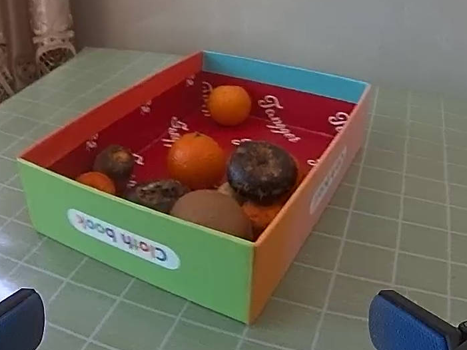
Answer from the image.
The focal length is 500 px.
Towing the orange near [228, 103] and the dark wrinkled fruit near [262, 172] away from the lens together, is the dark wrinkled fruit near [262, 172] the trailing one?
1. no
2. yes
2
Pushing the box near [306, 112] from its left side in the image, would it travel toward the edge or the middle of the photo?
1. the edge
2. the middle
1
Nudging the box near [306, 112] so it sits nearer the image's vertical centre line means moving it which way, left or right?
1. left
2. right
1
